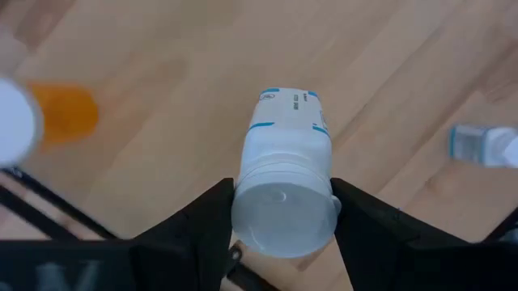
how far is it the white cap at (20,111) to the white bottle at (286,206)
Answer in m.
0.132 metres

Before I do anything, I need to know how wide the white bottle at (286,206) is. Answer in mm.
34 millimetres

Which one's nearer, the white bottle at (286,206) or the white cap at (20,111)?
the white bottle

